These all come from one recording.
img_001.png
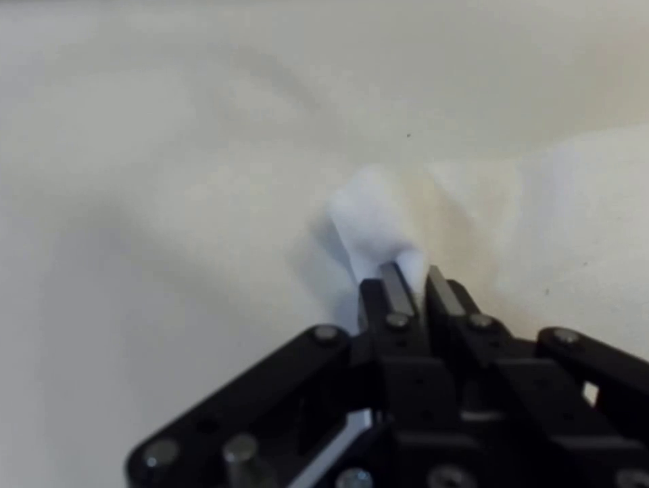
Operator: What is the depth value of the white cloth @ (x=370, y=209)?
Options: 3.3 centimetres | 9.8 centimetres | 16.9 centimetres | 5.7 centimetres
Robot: 16.9 centimetres
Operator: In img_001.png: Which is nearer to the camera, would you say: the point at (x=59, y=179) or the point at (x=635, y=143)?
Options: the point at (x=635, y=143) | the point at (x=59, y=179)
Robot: the point at (x=59, y=179)
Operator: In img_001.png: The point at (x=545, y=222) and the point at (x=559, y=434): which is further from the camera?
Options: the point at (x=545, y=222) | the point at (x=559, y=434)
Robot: the point at (x=545, y=222)
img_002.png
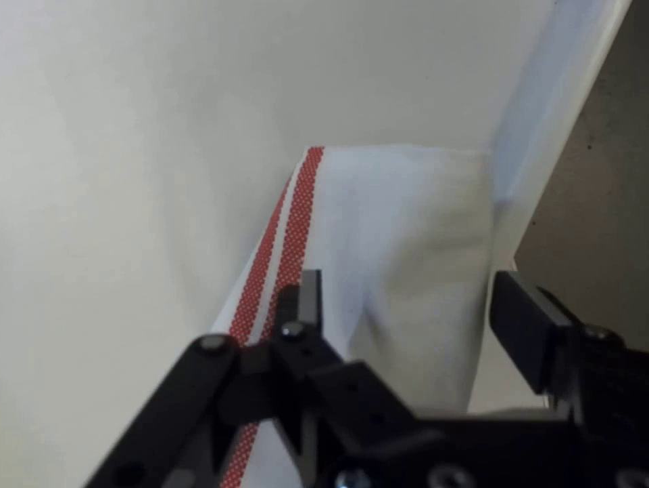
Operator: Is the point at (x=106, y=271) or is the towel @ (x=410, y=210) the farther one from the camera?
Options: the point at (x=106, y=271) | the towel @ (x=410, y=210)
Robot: the point at (x=106, y=271)
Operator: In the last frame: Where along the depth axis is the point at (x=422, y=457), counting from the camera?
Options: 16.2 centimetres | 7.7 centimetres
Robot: 7.7 centimetres
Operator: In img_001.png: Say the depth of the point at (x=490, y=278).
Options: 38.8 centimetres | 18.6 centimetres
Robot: 18.6 centimetres
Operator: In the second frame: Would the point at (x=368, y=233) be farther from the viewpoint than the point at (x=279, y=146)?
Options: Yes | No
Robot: No
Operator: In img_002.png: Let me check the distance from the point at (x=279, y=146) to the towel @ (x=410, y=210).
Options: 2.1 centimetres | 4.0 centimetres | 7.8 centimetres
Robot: 7.8 centimetres
